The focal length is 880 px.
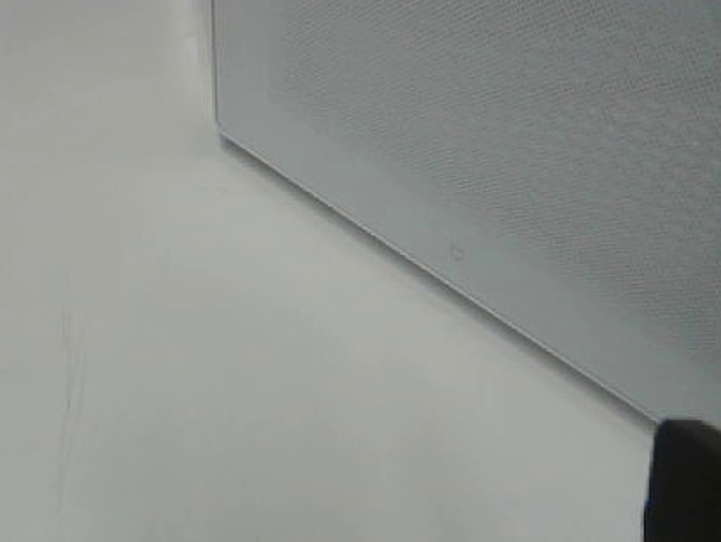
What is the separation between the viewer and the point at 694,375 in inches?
14.88

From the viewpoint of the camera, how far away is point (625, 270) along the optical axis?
370mm

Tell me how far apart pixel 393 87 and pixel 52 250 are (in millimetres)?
205

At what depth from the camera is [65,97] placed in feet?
1.806

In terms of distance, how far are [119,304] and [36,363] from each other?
51 millimetres

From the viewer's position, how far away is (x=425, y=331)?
17.89 inches

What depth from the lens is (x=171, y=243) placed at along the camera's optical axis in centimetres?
47.9

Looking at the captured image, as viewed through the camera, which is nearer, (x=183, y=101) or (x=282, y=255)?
(x=282, y=255)

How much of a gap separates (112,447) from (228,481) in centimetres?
5.6

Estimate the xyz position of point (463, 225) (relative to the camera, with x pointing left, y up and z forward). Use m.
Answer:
(-0.049, 0.022, 0.424)

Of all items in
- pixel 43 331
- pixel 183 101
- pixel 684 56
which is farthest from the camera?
pixel 183 101

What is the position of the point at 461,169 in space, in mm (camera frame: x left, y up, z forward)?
(-45, 45, 401)

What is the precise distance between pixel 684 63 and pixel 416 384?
0.647ft

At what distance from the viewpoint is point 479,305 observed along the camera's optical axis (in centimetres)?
45.4

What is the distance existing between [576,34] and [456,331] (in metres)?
0.179

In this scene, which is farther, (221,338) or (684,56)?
(221,338)

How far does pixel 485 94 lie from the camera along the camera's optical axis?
0.366m

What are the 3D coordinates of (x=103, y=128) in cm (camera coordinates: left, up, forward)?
(15.8, 8.7, 53.5)

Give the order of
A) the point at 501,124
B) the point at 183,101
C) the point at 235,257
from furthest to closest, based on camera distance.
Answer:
1. the point at 183,101
2. the point at 235,257
3. the point at 501,124

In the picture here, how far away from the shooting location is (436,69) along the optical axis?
14.79 inches

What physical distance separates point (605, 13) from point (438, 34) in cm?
7.6

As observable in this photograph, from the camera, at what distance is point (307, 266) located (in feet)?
1.562

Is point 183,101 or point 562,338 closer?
point 562,338
